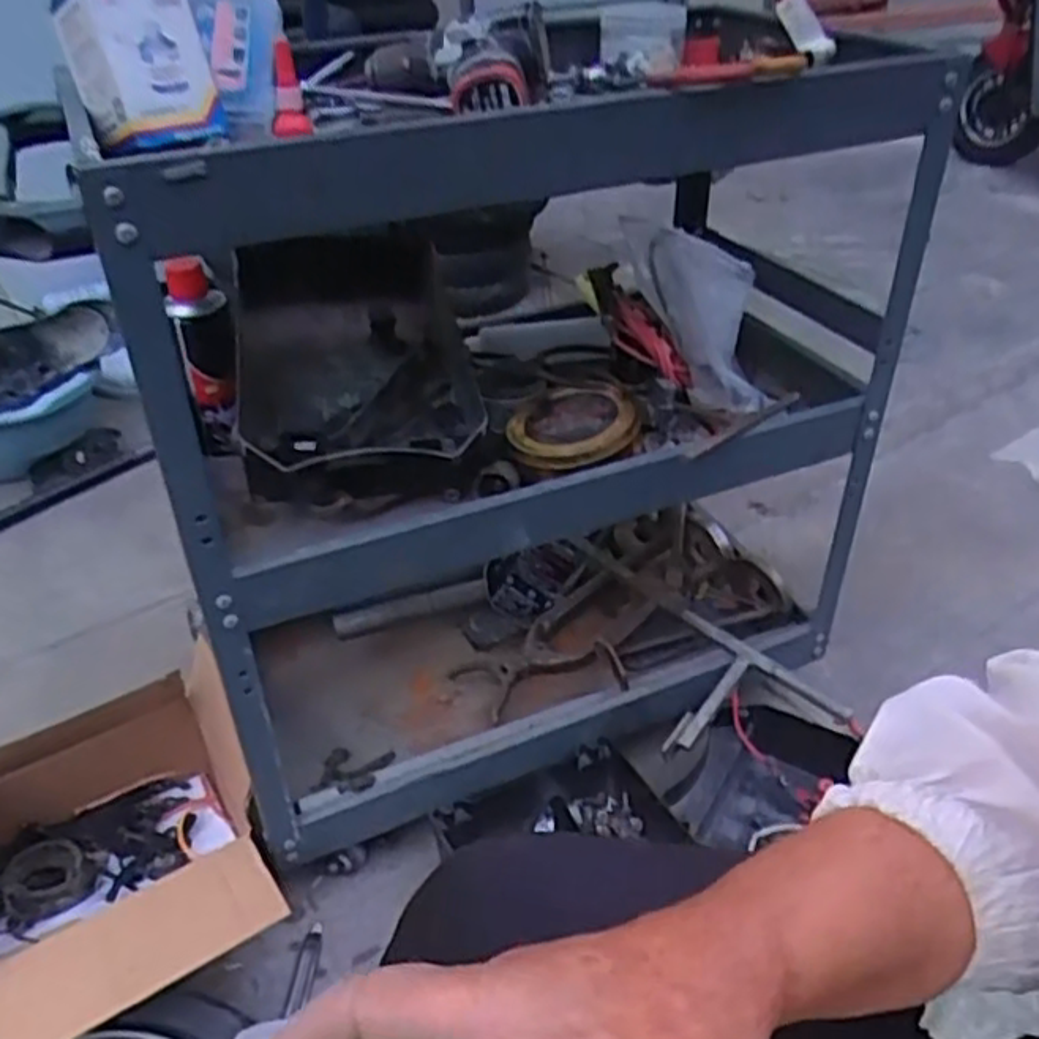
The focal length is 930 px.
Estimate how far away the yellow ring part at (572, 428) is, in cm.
87.8
